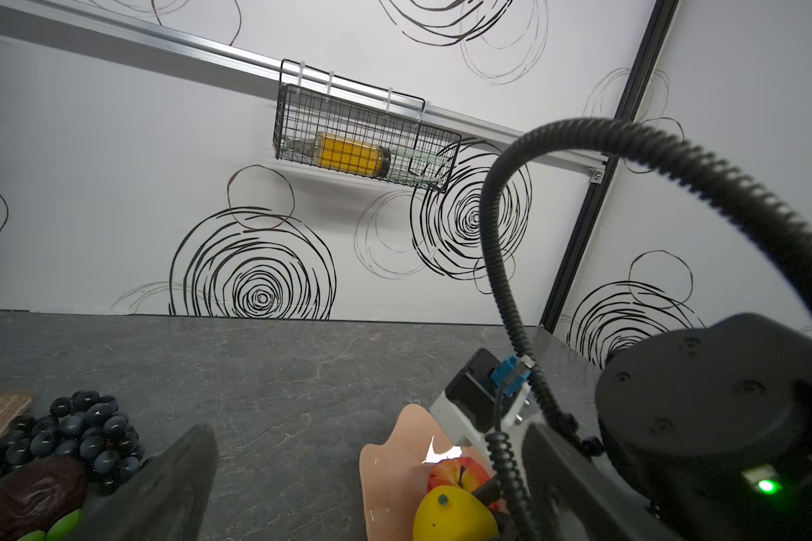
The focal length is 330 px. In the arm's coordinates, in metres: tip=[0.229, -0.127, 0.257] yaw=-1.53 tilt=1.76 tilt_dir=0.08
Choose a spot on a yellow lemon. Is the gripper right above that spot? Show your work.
Yellow lemon: at (455, 515)
Spot straight below the gripper: below the image
Gap right in the image ≈ 0.090 m
Gap up in the image ≈ 0.097 m
Image right, in the arm's axes = (cos(yaw), sin(yaw)) = (cos(-1.53), sin(-1.53)) = (0.041, -0.999)
Image up, in the arm's axes = (-sin(yaw), cos(yaw)) = (0.999, 0.041)
Move = gap right × image right + gap up × image up = 0.090 × (0.041, -0.999) + 0.097 × (0.999, 0.041) = (0.101, -0.086) m
Target = tip + move = (0.229, -0.127) + (0.101, -0.086) = (0.330, -0.213) m
Distance to move = √(0.101² + (-0.086)²) = 0.133 m
Lined up (within 0.02 m)? 0.133 ≥ 0.02, so no
